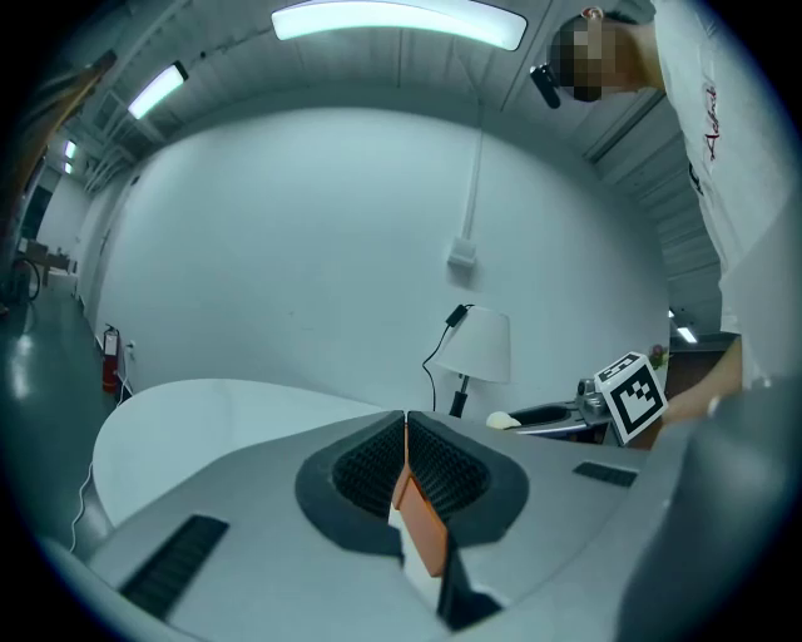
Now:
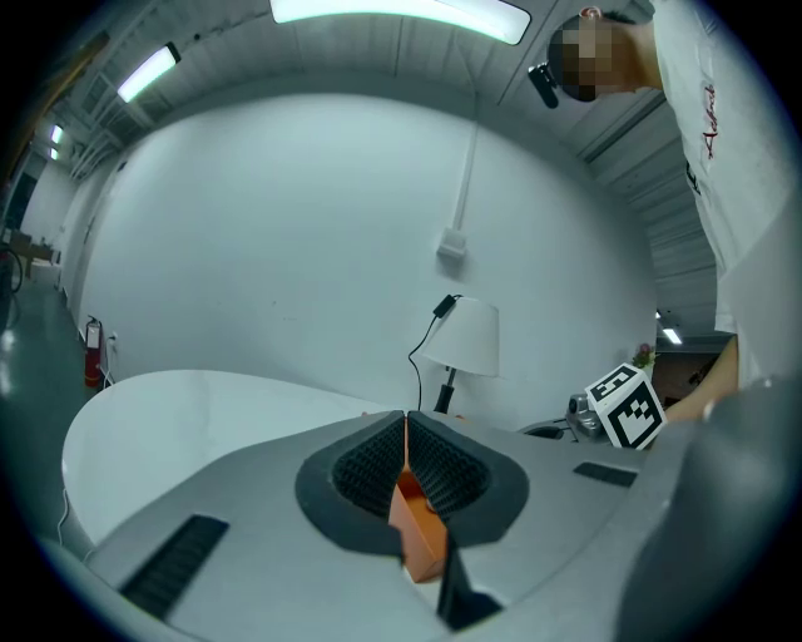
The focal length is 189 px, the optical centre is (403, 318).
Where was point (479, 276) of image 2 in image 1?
[489, 283]
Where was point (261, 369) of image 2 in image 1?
[279, 378]
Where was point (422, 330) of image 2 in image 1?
[436, 339]
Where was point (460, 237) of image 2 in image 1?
[470, 246]
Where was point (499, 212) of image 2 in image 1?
[507, 219]
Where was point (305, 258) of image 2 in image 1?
[320, 271]
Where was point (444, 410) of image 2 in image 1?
[457, 415]
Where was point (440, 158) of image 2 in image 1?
[447, 168]
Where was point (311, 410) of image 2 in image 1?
[330, 417]
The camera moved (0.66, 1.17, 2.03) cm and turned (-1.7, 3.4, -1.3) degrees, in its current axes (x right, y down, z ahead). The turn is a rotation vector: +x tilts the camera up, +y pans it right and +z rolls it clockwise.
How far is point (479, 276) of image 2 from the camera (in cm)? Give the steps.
Match in image 1: (489, 283)
Lens distortion: small
Corrected for the turn = (489, 283) rotated by (1.7, -3.4, 1.3) degrees = (477, 280)
Disparity in y = 280 - 276 = 4 px, too small to triangulate
Depth: about 65.2 cm
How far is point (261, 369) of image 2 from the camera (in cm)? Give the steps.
Match in image 1: (279, 378)
Lens distortion: too large to triangulate
Depth: about 53.8 cm
